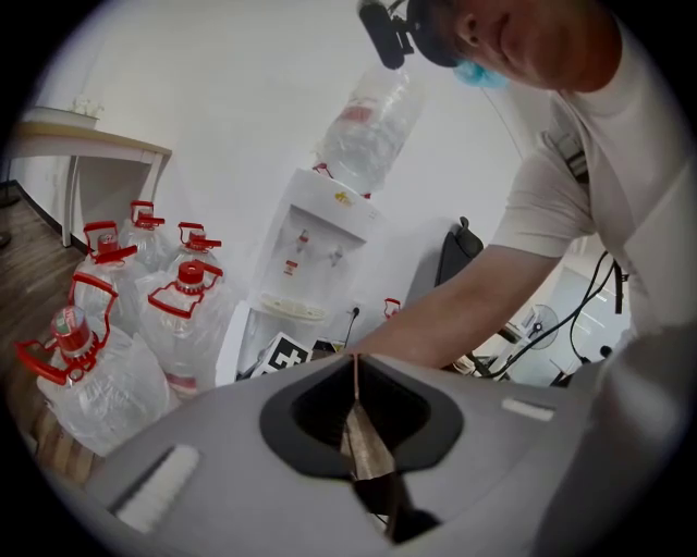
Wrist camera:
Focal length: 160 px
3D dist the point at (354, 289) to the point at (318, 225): 515 millimetres
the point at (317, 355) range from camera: 951 millimetres
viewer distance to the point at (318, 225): 441 millimetres
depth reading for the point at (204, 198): 516 millimetres
